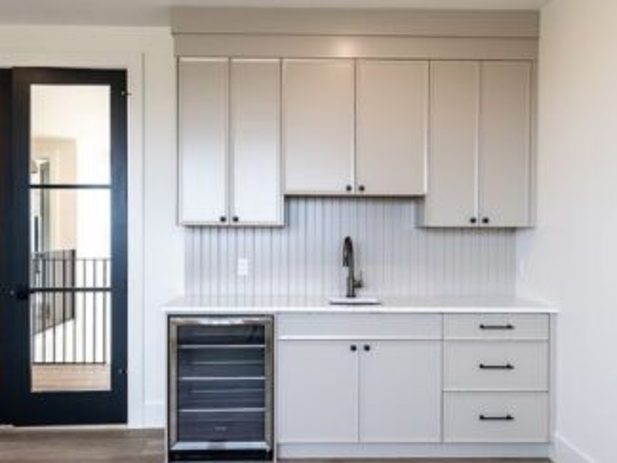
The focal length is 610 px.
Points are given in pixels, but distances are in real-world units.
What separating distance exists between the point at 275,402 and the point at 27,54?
2725mm

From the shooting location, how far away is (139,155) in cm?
398

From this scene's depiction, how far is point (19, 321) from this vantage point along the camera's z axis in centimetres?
397

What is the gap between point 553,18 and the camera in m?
3.44

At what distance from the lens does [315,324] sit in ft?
11.2

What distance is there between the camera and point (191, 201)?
12.1 ft

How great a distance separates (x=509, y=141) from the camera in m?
3.69

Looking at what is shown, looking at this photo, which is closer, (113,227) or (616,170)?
(616,170)

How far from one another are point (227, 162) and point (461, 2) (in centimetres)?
166

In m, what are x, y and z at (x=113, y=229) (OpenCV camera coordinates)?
(-1.27, -0.01, 3.98)

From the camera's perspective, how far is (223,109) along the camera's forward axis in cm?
368

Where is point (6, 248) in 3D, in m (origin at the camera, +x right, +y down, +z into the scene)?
(-1.96, 0.11, 3.97)

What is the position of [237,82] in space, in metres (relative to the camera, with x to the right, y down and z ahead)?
(-0.43, -0.89, 3.67)

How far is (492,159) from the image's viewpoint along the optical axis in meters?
3.68

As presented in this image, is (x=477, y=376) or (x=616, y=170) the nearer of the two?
(x=616, y=170)

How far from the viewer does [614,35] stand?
2.77 metres

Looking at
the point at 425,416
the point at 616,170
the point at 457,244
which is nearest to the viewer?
the point at 616,170

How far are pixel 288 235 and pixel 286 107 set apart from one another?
831 millimetres

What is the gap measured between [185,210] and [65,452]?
157cm

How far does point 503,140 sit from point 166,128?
2.15 metres

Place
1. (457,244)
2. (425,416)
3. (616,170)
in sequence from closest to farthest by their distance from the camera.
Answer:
(616,170) → (425,416) → (457,244)

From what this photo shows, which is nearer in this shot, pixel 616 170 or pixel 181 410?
pixel 616 170

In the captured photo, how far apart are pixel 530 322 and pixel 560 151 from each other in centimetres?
98
